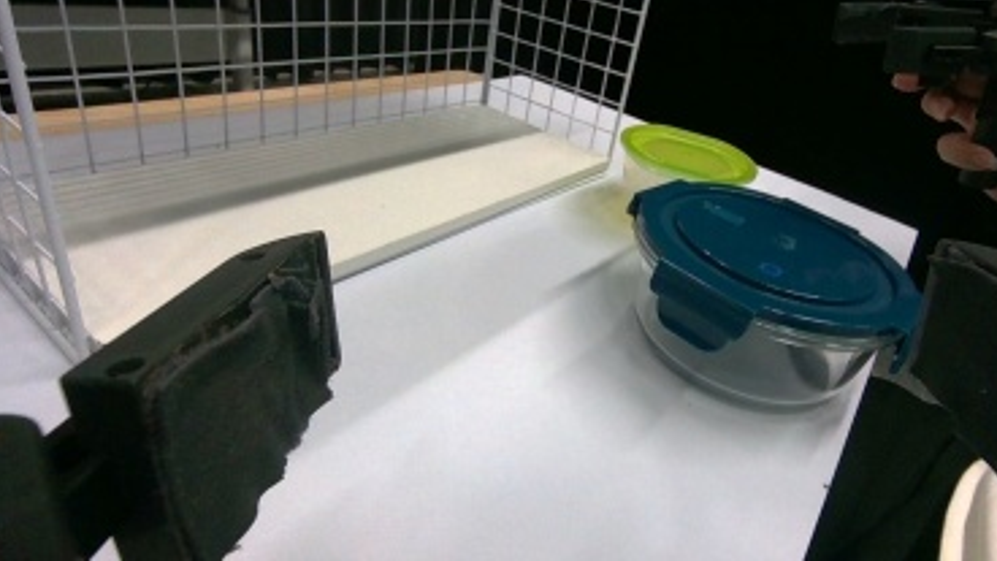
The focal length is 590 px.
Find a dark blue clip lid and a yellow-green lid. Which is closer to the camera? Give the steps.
Dark blue clip lid: pixel (768, 283), depth ~ 27.1 cm
Yellow-green lid: pixel (686, 155), depth ~ 44.4 cm
Compare the depths: 27.1 < 44.4
Closer to the camera: dark blue clip lid
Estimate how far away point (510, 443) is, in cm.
24.5
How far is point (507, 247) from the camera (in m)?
0.382
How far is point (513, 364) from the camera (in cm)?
28.8
